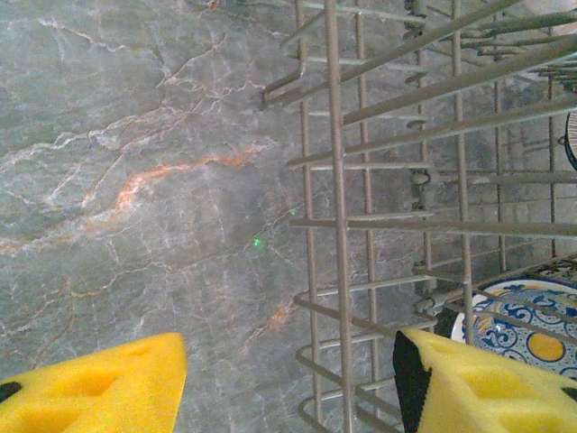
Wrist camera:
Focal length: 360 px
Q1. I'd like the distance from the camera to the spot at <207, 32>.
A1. It's 19.8 cm away.

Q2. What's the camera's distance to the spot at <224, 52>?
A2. It's roughly 20.3 cm from the lens.

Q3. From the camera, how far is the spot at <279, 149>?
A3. Approximately 22.2 cm.

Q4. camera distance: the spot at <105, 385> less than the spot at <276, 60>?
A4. Yep

